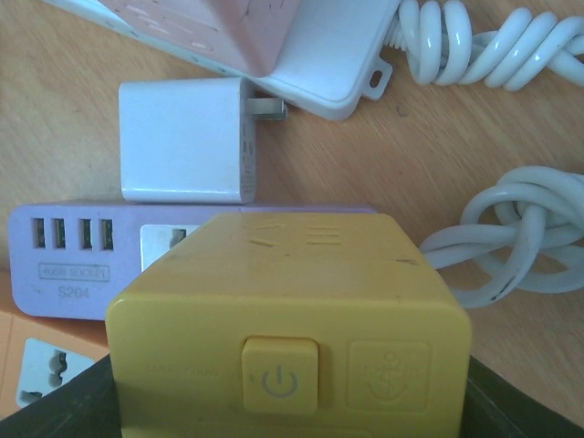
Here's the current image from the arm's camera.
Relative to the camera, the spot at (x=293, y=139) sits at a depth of 161mm.
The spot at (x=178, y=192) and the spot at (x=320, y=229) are 70mm apart.
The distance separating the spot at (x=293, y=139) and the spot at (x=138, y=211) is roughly 72mm.
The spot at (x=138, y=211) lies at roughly 143mm from the camera.
